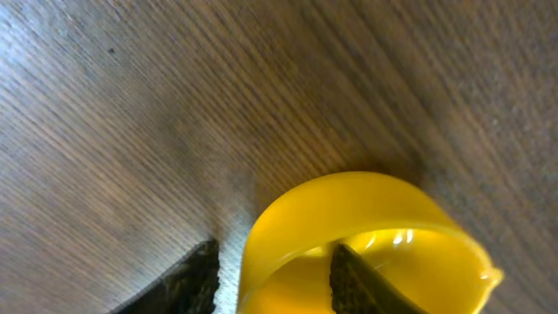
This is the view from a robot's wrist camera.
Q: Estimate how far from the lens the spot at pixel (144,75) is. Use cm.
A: 8.1
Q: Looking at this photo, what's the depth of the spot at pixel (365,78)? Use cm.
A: 8.3
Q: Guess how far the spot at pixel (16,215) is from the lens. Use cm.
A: 9.5
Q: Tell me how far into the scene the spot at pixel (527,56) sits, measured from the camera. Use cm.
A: 8.2
